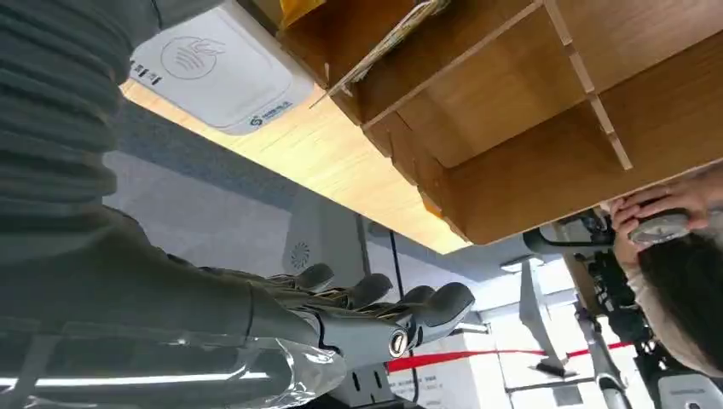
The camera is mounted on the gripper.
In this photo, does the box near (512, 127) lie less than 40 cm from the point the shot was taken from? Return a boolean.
True
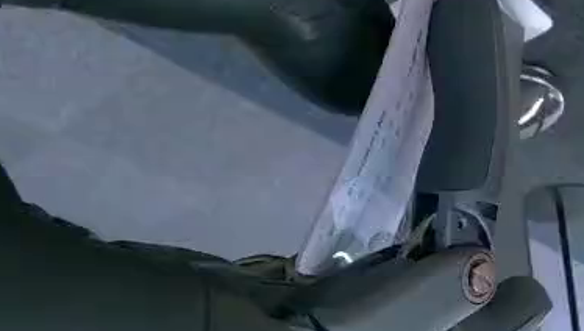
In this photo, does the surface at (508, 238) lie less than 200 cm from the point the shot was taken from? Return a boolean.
True
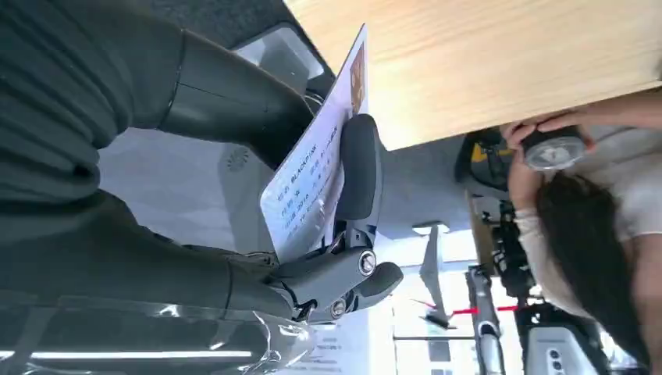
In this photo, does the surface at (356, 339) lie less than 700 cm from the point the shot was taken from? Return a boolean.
True
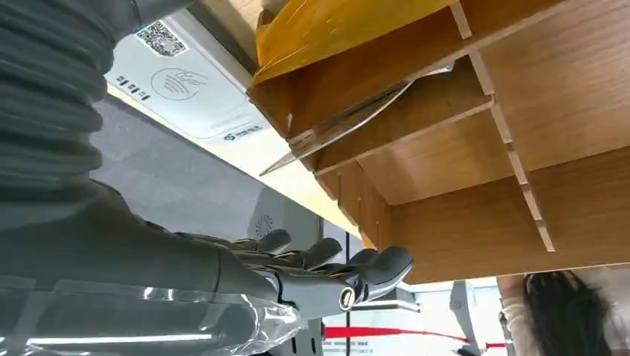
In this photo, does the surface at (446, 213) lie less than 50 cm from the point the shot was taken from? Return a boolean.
True
